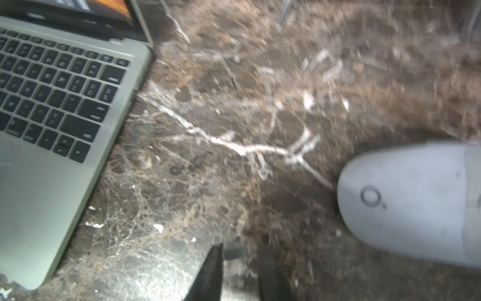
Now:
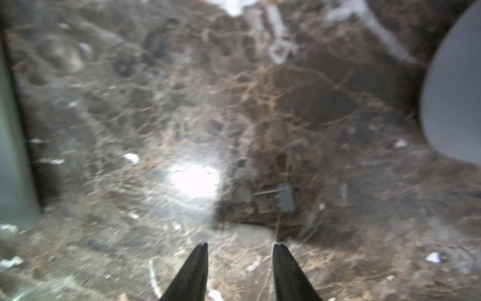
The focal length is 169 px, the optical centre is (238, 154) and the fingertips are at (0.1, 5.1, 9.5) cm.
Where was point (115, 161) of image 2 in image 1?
[144, 229]
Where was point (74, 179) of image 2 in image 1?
[103, 242]
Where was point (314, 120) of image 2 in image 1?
[284, 212]
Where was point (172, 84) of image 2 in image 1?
[201, 182]
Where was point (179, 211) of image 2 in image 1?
[180, 281]
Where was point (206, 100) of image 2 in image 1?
[220, 193]
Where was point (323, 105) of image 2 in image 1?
[288, 204]
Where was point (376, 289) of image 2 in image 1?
out of view
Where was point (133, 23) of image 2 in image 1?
[189, 151]
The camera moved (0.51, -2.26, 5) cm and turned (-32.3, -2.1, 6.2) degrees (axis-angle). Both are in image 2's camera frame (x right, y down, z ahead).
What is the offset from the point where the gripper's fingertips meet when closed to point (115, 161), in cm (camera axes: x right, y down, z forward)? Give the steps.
Match in image 1: (144, 229)
Lens distortion: small
Corrected for the turn = (144, 229) rotated by (32.3, 2.1, -6.2) degrees = (163, 137)
Shift in x = 163 − 115 = 48 px
Pixels from centre = 163 − 238 = -75 px
Depth = (focal length × move right − pixels from centre × move ahead) / shift = (169 × 0.51 − (-75) × 5) / 48 = (86.19 − (-375)) / 48 = 461.19 / 48 = 9.6 cm
Right of the camera = (x − centre x) × depth / focal length = (115 − 238) × 9.6 / 169 = -7.0 cm
Down from the camera = (y − centre y) × depth / focal length = (161 − 154) × 9.6 / 169 = 0.4 cm
Offset = (right, down, depth) − fingertips = (-7.0, 0.4, 9.6) − (0.1, 5.1, 9.5) = (-7.1, -4.7, 0.1) cm
If I closed now, would that point be between the fingertips? no
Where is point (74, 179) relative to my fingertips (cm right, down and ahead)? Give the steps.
Match in image 1: (103, 242)
Lens distortion: small
Corrected for the turn = (103, 242) rotated by (32.3, 2.1, -6.2) degrees = (133, 151)
Shift in x = 133 − 74 = 59 px
Pixels from centre = 133 − 238 = -105 px
Depth = (focal length × move right − pixels from centre × move ahead) / shift = (169 × 0.51 − (-105) × 5) / 59 = (86.19 − (-525)) / 59 = 611.19 / 59 = 10.4 cm
Right of the camera = (x − centre x) × depth / focal length = (74 − 238) × 10.4 / 169 = -10.1 cm
Down from the camera = (y − centre y) × depth / focal length = (179 − 154) × 10.4 / 169 = 1.5 cm
Offset = (right, down, depth) − fingertips = (-10.1, 1.5, 10.4) − (0.1, 5.1, 9.5) = (-10.2, -3.6, 0.9) cm
If I closed now, would that point be between the fingertips? no
